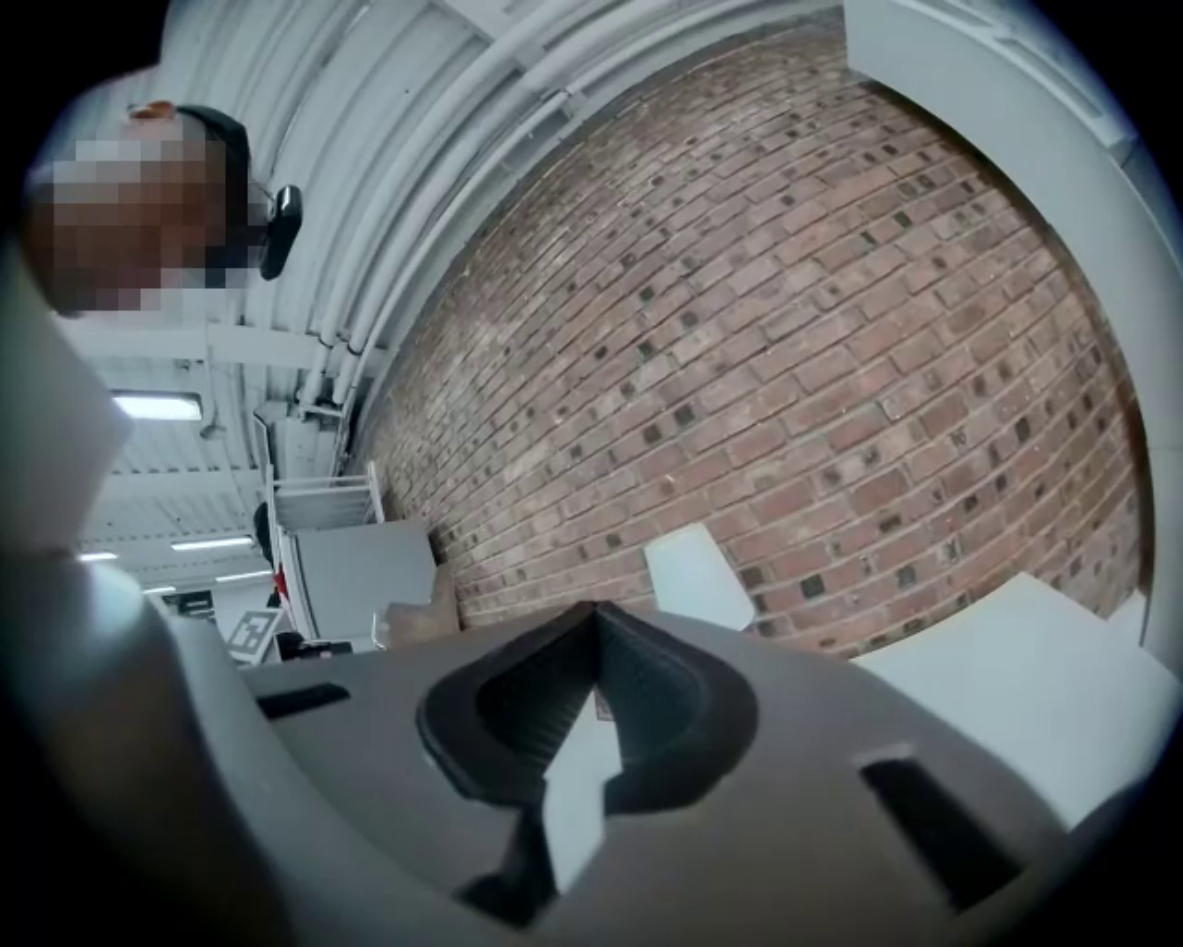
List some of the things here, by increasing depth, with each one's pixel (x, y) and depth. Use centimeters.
1. white panel: [692, 576]; 40.4 cm
2. white pipe: [392, 274]; 93.7 cm

